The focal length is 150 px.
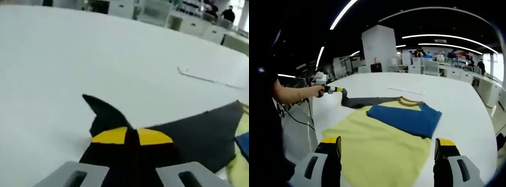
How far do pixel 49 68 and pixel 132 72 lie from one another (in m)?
0.214

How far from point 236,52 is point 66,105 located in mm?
1159

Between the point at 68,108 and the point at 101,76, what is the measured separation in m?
0.123

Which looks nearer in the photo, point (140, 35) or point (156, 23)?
point (140, 35)

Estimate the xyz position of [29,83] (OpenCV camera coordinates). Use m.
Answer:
(-0.204, -0.012, 0.267)

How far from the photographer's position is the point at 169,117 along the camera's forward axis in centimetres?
27.3

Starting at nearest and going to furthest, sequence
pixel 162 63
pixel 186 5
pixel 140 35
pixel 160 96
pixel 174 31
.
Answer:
pixel 160 96
pixel 162 63
pixel 140 35
pixel 174 31
pixel 186 5

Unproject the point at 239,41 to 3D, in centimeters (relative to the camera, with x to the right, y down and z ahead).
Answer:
(251.5, -100.9, 232.4)

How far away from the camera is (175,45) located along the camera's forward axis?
0.633m

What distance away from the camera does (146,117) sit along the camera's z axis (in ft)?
0.870

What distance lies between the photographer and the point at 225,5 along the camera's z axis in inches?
175.67

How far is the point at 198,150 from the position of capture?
212 millimetres

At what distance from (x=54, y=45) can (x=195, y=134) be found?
459mm

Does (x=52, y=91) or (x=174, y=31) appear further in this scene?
(x=174, y=31)

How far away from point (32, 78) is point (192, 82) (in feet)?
1.367

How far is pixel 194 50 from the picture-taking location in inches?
24.81

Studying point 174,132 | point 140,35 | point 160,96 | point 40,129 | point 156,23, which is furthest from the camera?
point 156,23

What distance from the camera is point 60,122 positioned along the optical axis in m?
0.220

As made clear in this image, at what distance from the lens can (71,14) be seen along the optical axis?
0.802 m

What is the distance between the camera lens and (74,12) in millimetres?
841

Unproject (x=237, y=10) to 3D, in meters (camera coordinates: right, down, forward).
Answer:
(4.852, -3.261, 4.050)

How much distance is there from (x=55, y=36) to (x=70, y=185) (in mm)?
542

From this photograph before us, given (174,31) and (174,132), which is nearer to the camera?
(174,132)
